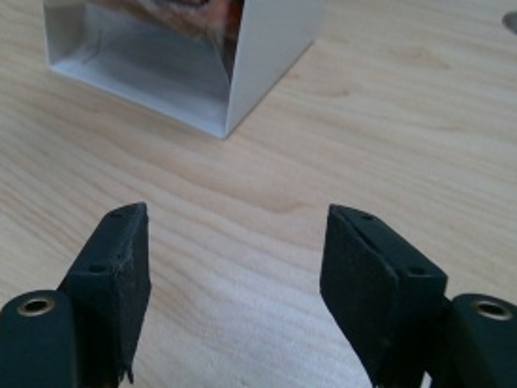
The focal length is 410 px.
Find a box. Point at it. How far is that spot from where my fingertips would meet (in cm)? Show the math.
Where the fingertips would meet: pixel (234, 246), depth: about 11.2 cm
Box: pixel (202, 74), depth: about 26.0 cm
Forward = object depth - fingertip depth = 26.0 - 11.2 = 14.8 cm
Right of the fingertips: about -0.9 cm
Down from the fingertips: about -10.0 cm
Straight-line distance = sqrt(forward^2 + right^2 + down^2) = sqrt(14.8^2 + (-0.9)^2 + (-10.0)^2) = 17.9 cm
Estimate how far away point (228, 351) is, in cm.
15.4
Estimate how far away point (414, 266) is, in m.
0.075
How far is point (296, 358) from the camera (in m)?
0.152
